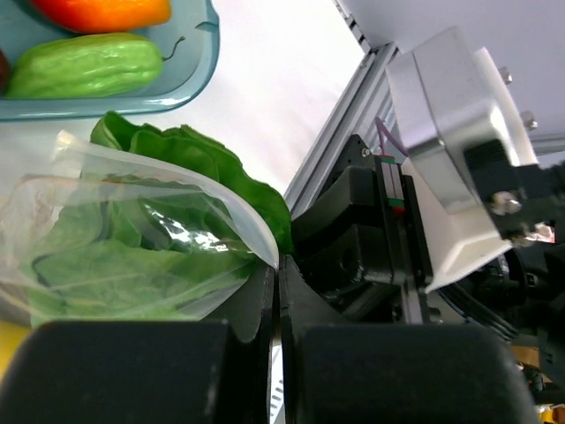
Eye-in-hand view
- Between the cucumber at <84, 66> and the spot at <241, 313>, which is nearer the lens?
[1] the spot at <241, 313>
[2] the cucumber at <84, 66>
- 1
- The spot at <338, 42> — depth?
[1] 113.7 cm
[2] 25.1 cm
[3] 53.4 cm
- 3
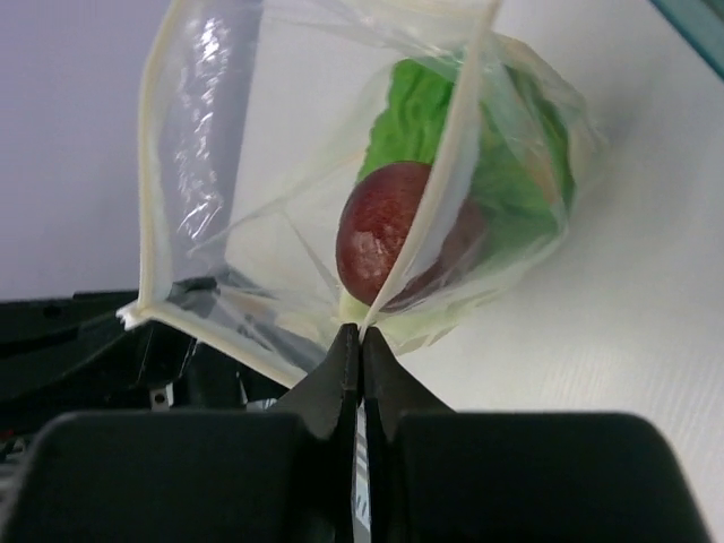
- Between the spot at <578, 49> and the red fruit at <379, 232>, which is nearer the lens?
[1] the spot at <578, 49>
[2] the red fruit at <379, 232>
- 2
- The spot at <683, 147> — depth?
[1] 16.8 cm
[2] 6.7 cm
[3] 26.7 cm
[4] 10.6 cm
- 3
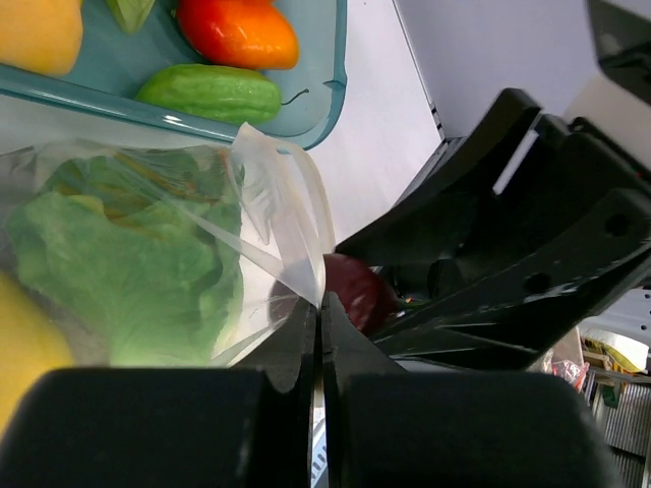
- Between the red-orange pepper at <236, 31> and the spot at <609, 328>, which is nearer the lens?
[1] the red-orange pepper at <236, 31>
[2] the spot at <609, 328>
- 1
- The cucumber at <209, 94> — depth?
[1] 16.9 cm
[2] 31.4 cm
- 2
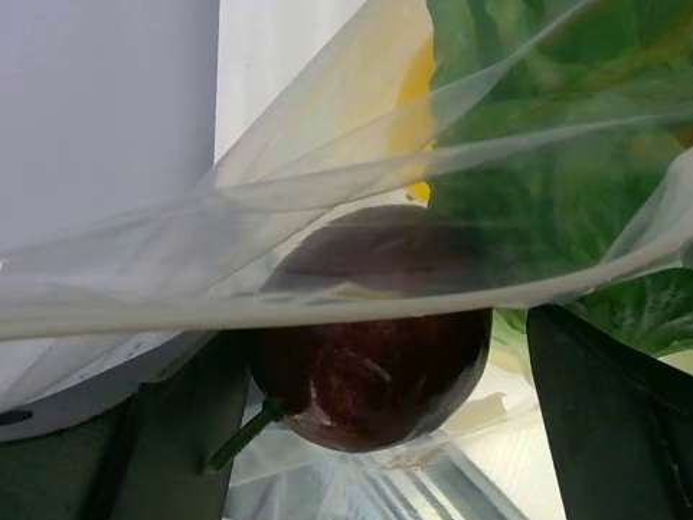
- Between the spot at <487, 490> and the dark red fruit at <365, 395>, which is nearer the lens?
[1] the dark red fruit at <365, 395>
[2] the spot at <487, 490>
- 1
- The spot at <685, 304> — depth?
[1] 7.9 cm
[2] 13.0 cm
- 2
